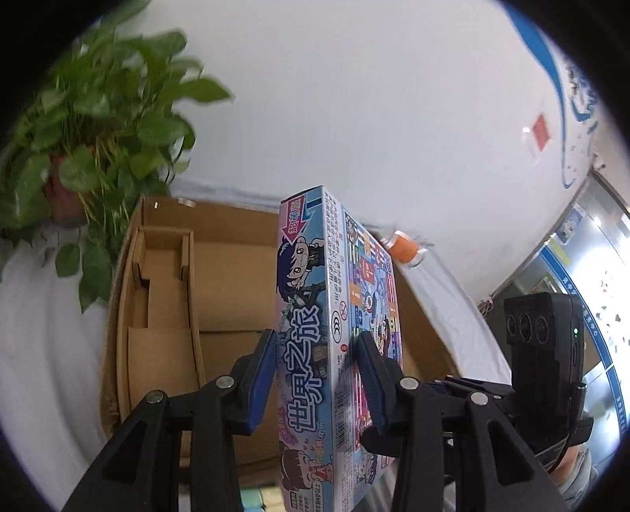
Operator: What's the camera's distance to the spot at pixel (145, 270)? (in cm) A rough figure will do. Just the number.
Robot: 24
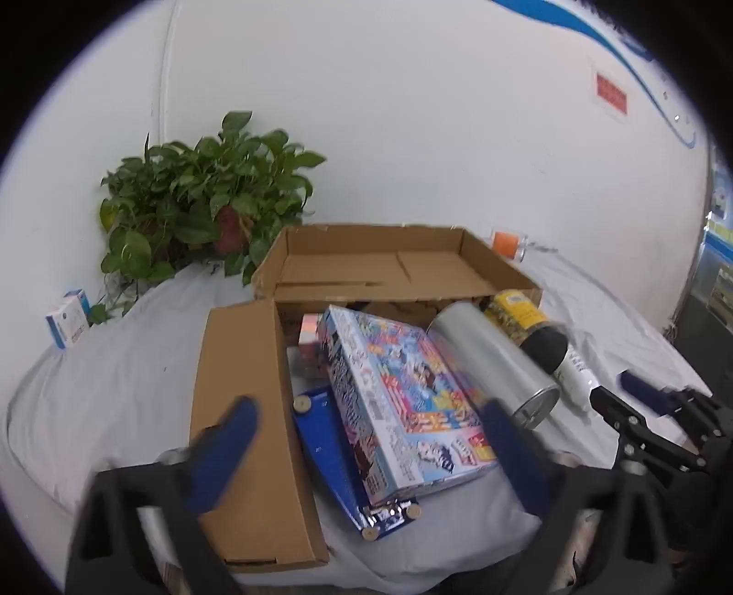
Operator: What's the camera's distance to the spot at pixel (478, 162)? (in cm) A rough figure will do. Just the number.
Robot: 70
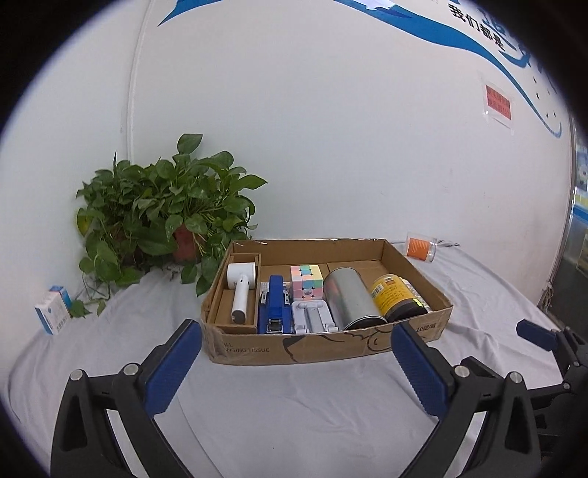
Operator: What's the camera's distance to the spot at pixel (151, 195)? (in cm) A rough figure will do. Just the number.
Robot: 48
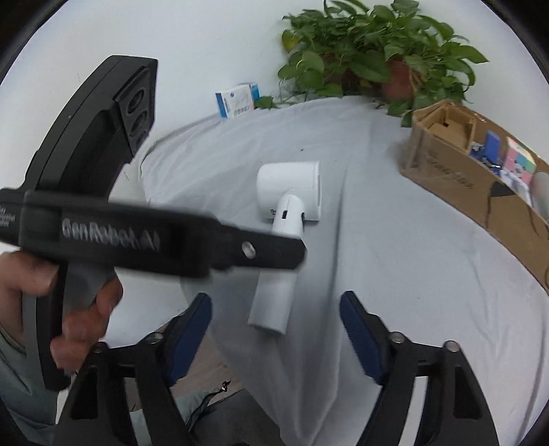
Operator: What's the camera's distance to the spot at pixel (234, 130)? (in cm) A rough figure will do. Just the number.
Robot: 39
